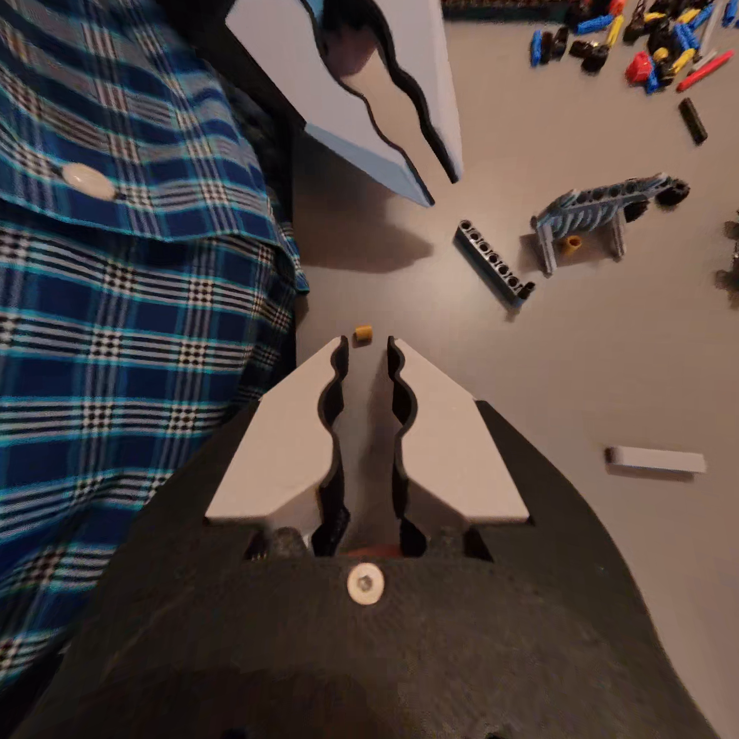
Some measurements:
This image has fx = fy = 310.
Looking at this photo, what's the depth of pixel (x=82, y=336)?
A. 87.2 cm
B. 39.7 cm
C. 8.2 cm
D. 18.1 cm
C. 8.2 cm
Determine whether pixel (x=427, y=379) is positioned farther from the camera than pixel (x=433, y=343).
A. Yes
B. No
B. No
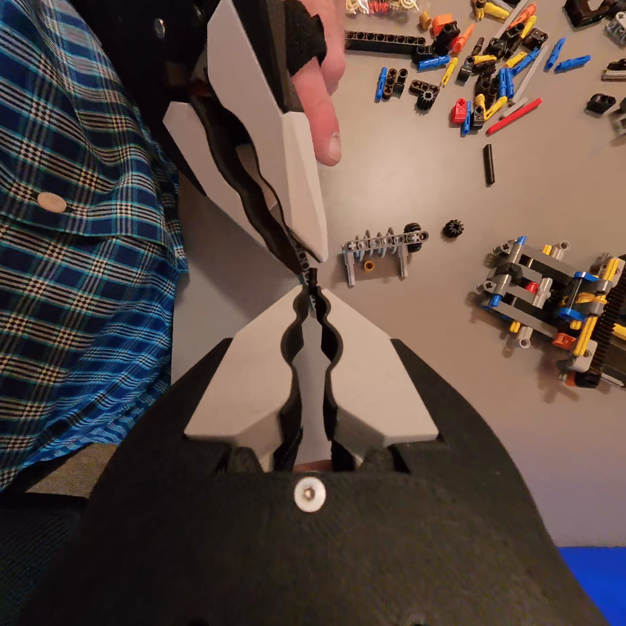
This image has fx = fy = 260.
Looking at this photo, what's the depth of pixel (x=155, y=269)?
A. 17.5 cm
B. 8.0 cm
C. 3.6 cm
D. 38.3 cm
A. 17.5 cm
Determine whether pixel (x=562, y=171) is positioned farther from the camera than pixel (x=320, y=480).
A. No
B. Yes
B. Yes
